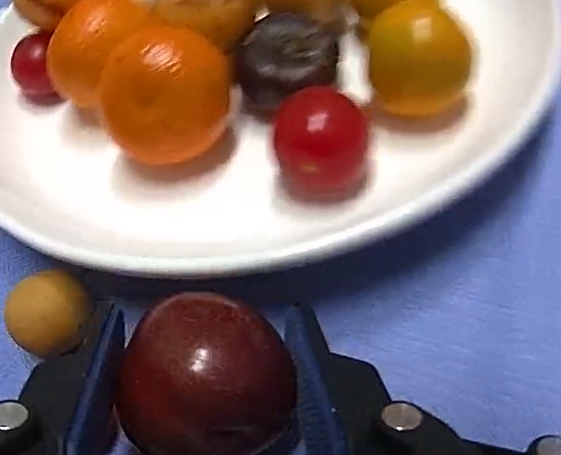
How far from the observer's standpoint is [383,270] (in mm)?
156

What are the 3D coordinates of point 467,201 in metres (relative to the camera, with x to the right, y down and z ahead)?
(0.061, -0.007, 0.163)

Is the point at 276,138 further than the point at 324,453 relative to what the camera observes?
Yes

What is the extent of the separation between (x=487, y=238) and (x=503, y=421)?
5.6 centimetres

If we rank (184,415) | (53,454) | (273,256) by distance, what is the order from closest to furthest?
(53,454) → (184,415) → (273,256)

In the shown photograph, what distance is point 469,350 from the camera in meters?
0.137

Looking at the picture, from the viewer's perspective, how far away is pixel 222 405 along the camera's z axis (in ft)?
0.324

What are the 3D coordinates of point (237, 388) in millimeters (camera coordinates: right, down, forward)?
(-8, 32, 100)

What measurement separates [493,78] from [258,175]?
0.301 feet

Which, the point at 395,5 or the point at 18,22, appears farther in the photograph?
the point at 18,22

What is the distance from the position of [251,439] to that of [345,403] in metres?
0.027

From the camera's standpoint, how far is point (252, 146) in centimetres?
18.4

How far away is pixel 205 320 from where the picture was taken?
10.4 centimetres

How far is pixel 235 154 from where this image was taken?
18.4 cm

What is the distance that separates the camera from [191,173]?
182 mm

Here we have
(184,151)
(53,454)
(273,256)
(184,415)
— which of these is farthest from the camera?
(184,151)

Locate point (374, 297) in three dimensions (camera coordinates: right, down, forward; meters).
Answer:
(0.028, 0.021, 0.152)

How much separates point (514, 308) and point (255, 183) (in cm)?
9.2

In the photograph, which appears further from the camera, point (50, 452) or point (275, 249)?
point (275, 249)

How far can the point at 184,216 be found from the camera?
6.79 inches

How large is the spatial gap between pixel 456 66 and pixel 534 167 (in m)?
0.046

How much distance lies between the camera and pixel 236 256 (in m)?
0.125

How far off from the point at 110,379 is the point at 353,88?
136 mm
